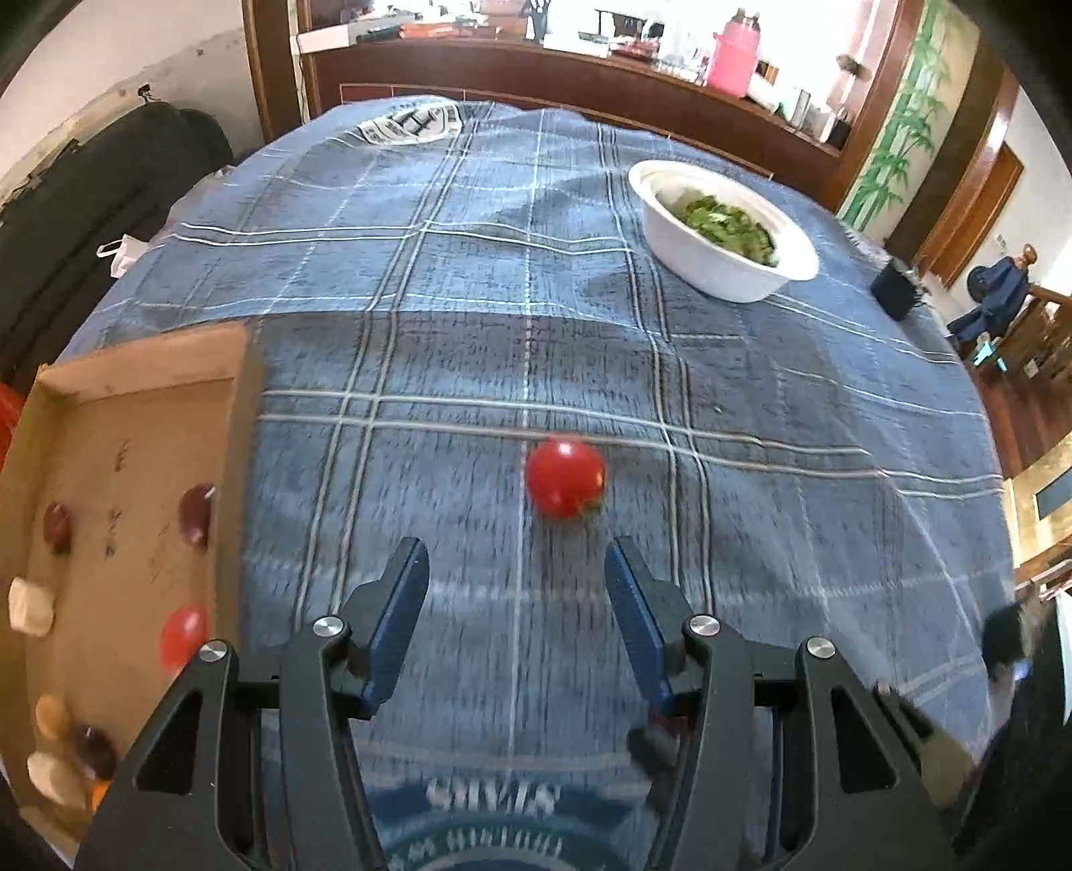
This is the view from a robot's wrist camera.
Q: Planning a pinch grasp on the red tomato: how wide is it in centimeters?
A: 3.2 centimeters
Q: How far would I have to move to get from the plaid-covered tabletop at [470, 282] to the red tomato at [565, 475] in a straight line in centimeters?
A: 13.9 centimeters
